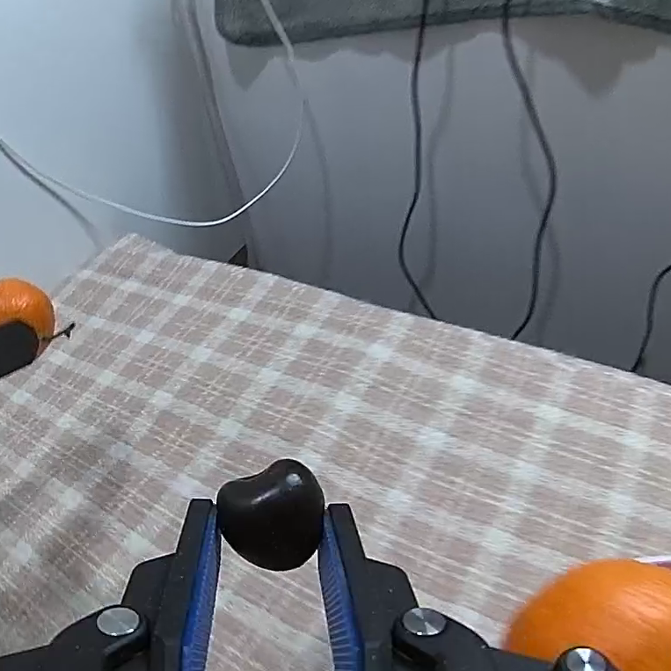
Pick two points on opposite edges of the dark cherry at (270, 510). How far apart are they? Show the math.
True size ~ 2.3 cm
Edge pixels: (255, 474), (295, 568)
Apparent size = sqrt((295 - 255)**2 + (568 - 474)**2) = 102 px
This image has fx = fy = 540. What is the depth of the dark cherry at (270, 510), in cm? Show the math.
Depth = focal length * true size / apparent size = 540 * 2.3 / 102 = 12.2 cm
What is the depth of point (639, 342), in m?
0.41
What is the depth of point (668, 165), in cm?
29.4
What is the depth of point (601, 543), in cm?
19.9
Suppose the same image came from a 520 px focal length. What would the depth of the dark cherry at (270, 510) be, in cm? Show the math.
Depth = focal length * true size / apparent size = 520 * 2.3 / 102 = 11.7 cm
